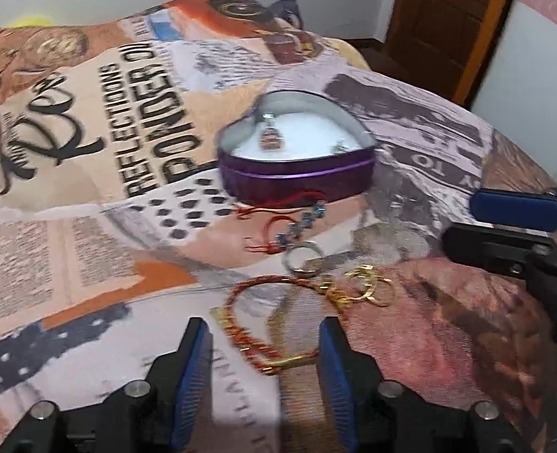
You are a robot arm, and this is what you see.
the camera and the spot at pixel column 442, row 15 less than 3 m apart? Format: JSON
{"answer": true}

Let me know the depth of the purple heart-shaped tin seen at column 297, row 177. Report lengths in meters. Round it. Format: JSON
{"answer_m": 0.19}

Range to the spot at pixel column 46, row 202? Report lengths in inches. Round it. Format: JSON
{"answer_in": 7}

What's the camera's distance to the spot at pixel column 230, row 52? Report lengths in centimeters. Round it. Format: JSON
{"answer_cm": 38}

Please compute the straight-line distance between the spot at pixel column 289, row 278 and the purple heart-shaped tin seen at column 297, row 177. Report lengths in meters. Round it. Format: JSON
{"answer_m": 0.06}

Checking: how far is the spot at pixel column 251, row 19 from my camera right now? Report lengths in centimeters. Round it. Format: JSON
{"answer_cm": 63}

